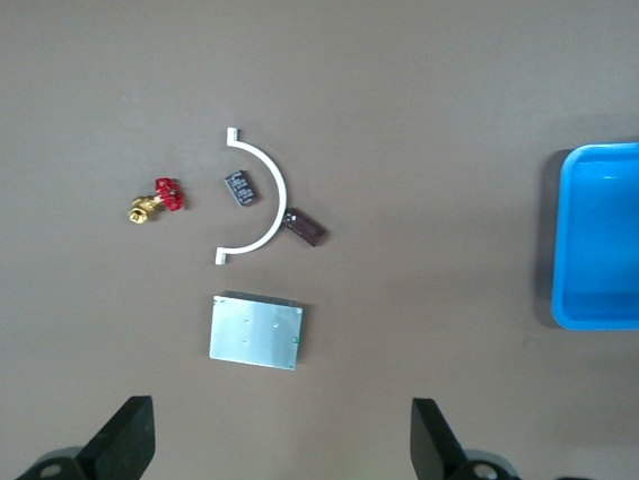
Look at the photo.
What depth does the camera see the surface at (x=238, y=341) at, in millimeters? The surface at (x=238, y=341) lies at roughly 642 mm from the camera.
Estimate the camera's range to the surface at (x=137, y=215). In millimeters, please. Measured from the camera, the surface at (x=137, y=215) is 631 mm away.
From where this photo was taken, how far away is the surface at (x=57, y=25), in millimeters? The distance from the camera to the surface at (x=57, y=25) comes out to 623 mm.
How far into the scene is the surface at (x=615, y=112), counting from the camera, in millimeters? Looking through the camera, the surface at (x=615, y=112) is about 621 mm away.
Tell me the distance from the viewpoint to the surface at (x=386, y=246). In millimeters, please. The depth of the surface at (x=386, y=246) is 656 mm.
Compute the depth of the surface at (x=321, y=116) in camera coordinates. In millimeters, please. The camera is separated from the surface at (x=321, y=116) by 632 mm.
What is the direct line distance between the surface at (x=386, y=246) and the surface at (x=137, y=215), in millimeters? The surface at (x=386, y=246) and the surface at (x=137, y=215) sit about 369 mm from each other.
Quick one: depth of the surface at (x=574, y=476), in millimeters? The distance from the camera to the surface at (x=574, y=476) is 700 mm.
